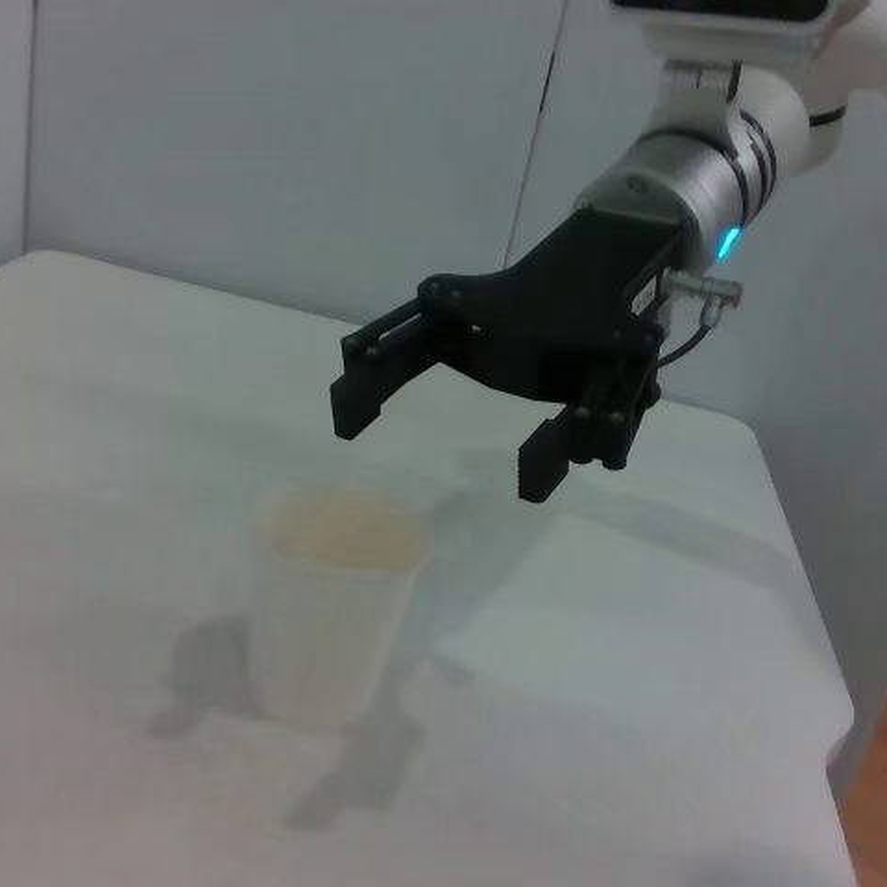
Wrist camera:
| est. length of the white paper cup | 9.6 centimetres |
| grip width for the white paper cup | 5.7 centimetres |
